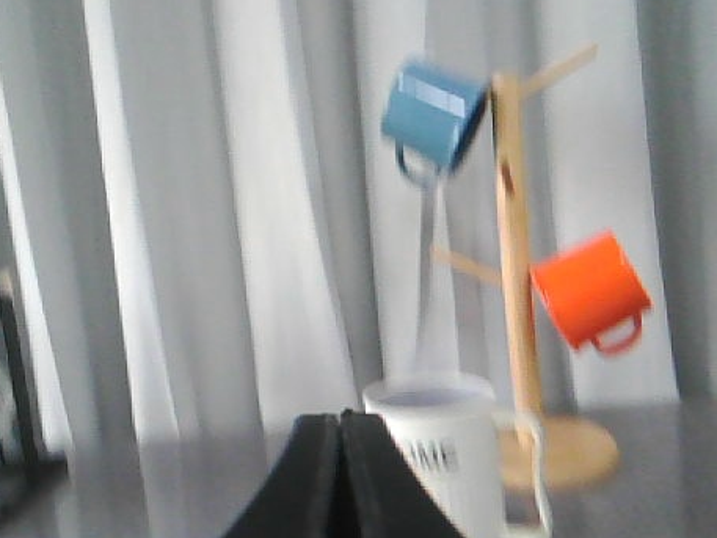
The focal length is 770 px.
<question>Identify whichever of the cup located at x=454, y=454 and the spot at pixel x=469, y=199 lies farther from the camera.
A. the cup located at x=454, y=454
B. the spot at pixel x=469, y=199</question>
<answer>B</answer>
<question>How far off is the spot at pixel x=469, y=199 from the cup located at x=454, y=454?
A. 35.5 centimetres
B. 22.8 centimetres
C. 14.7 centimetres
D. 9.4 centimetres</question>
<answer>A</answer>
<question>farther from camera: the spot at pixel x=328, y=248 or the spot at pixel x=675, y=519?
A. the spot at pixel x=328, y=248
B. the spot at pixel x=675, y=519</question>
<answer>A</answer>
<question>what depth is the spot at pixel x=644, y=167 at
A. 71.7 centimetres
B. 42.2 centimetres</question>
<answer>A</answer>
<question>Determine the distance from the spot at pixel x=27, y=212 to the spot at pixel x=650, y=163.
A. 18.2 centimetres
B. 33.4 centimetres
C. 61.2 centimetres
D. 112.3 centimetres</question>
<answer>C</answer>
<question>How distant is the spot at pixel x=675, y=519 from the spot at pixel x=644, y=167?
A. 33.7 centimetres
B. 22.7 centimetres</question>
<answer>A</answer>
